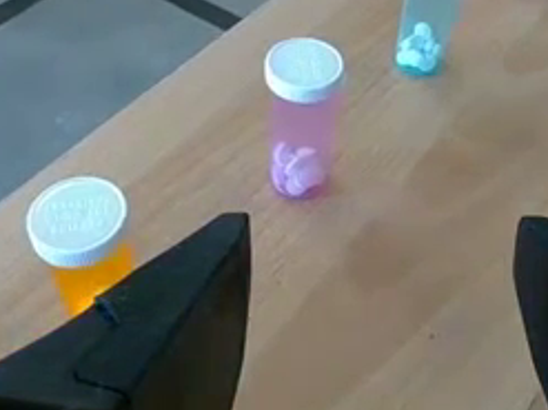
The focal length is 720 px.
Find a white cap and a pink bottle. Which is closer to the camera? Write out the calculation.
White cap: at (76, 216), depth: about 19.3 cm
Pink bottle: at (305, 67), depth: about 24.2 cm
Depths: 19.3 < 24.2
Closer to the camera: white cap
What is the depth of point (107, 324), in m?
0.069
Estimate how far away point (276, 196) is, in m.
0.279
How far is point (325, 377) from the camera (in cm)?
23.0
